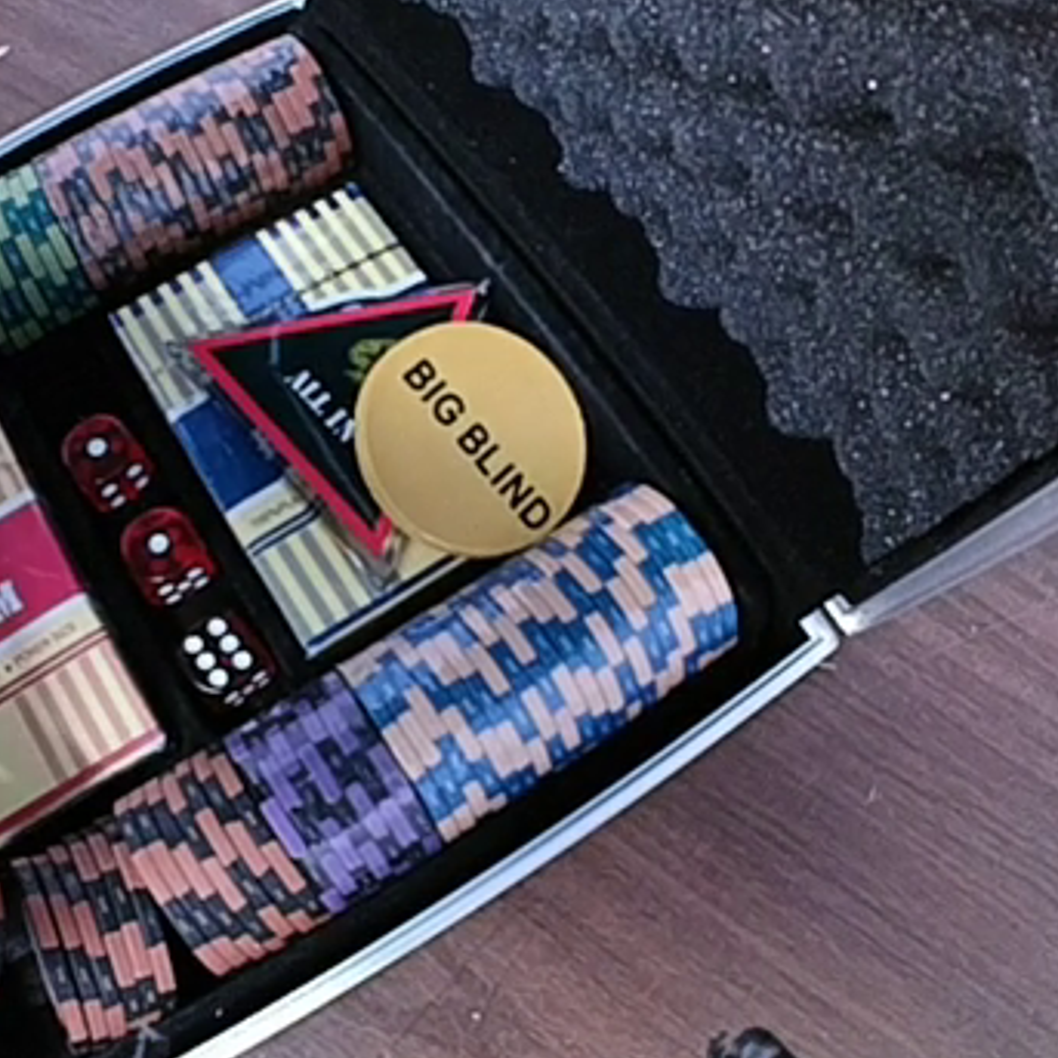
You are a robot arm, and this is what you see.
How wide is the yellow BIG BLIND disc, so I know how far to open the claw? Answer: 46 mm.
